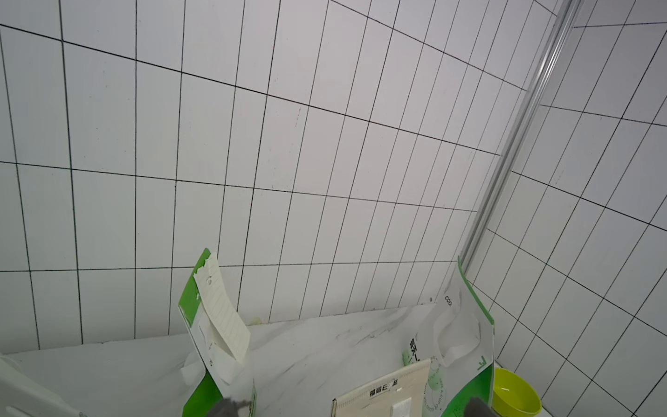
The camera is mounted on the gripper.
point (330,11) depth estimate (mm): 554
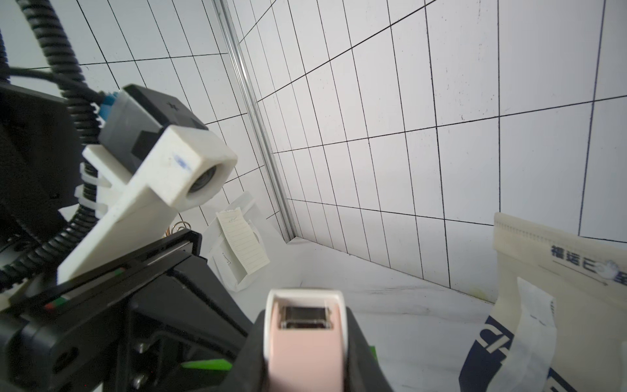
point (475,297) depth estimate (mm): 396
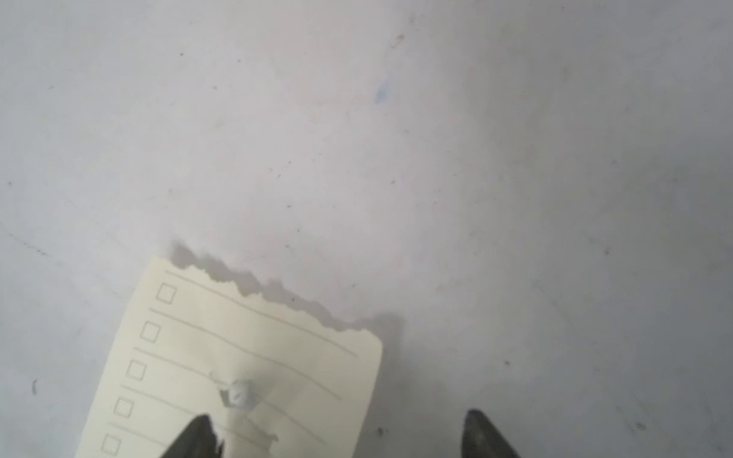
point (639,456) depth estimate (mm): 98
